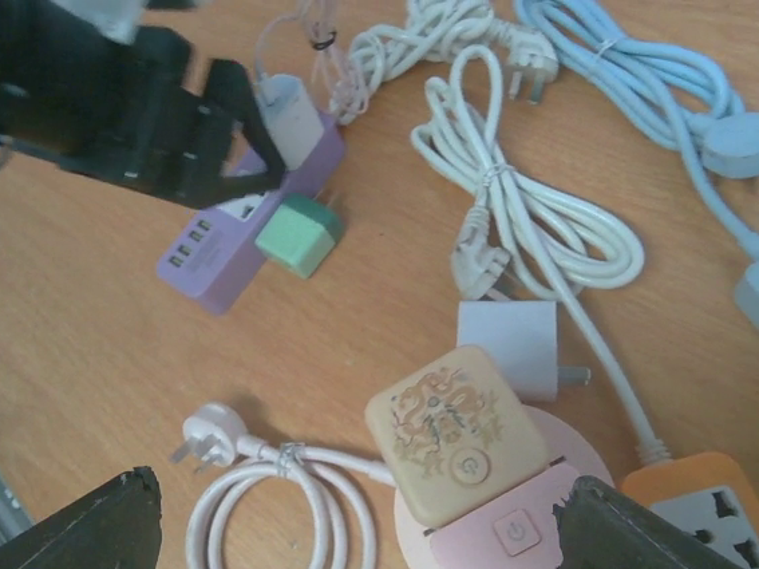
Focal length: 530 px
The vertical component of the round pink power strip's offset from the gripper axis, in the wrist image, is 79 mm down.
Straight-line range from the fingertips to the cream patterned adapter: 111 mm.
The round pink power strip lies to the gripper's right.
